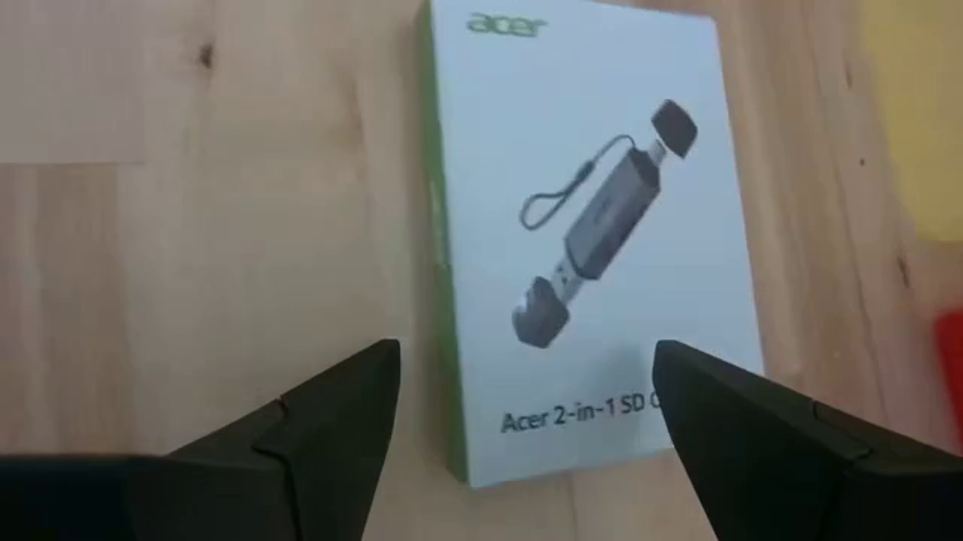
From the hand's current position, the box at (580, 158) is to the right.
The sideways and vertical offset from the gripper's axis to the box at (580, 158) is 1.3 cm right and 4.0 cm up.
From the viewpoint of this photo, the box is 11.8 cm away.
